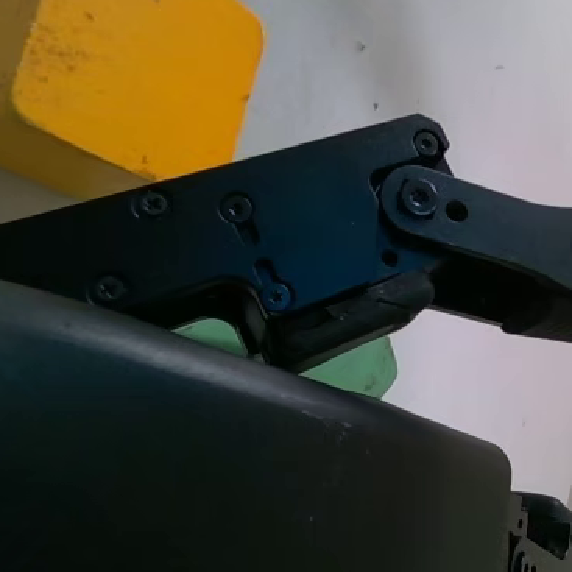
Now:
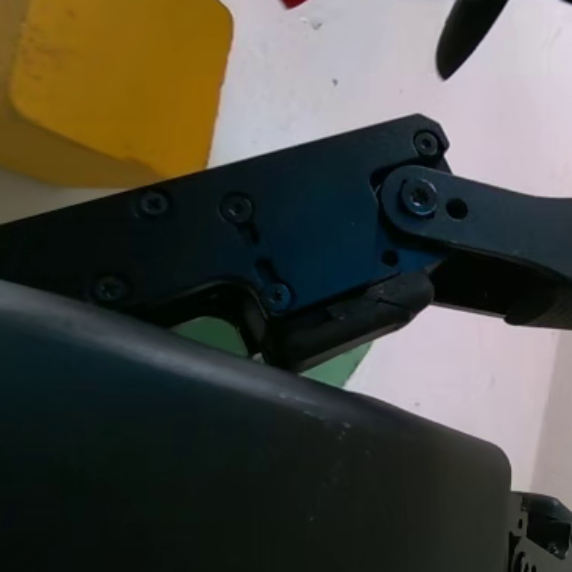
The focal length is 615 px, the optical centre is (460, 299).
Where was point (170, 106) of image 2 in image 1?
[189, 118]
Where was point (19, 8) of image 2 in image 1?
[32, 7]
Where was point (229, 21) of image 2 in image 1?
[259, 32]
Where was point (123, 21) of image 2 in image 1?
[144, 26]
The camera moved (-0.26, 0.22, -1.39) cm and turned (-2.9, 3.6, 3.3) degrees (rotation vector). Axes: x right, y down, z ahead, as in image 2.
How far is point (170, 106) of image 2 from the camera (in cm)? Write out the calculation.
Match in image 1: (189, 118)
Lens distortion: small
Without the rotation = (189, 118) rotated by (2.9, -3.6, -3.3) degrees = (125, 95)
Parallax in x = 125 - 170 = -45 px
Pixels from centre = 125 - 460 = -335 px
Depth = (focal length * move right - pixels from centre * move ahead) / parallax = (615 * (-0.26) - (-335) * (-1.39)) / (-45) = (-159.9 - 465.65) / (-45) = -625.55 / (-45) = 13.9 cm
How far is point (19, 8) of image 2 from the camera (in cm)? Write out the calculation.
Match in image 1: (32, 7)
Lens distortion: too large to triangulate
Estimated depth ≈ 11.3 cm
